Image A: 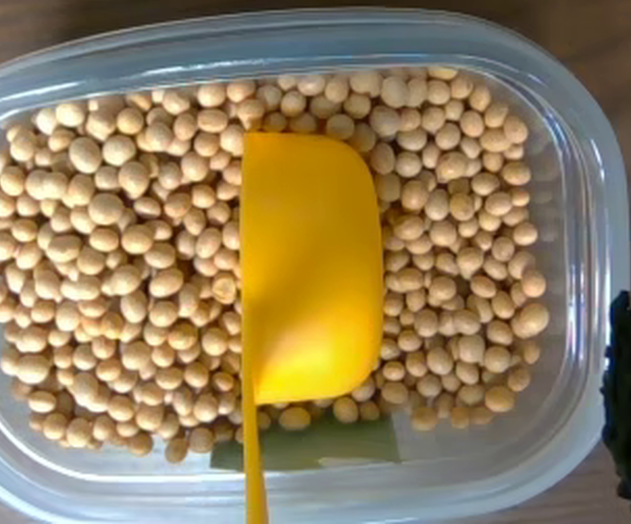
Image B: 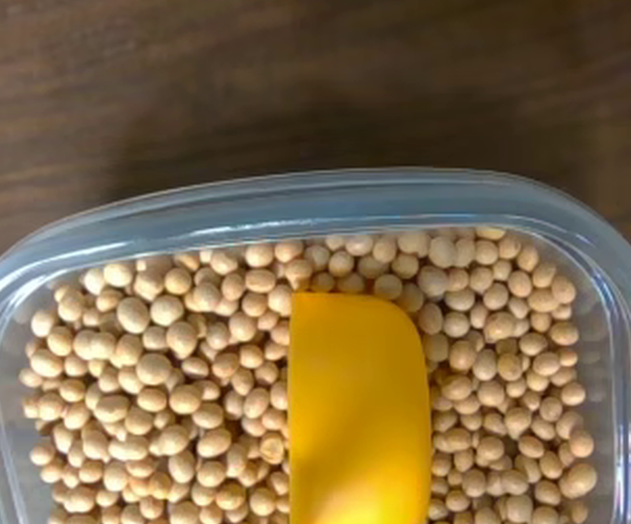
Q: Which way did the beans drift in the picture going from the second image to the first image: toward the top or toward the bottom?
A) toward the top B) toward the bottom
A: A) toward the top
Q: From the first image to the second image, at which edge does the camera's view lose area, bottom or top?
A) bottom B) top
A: A) bottom
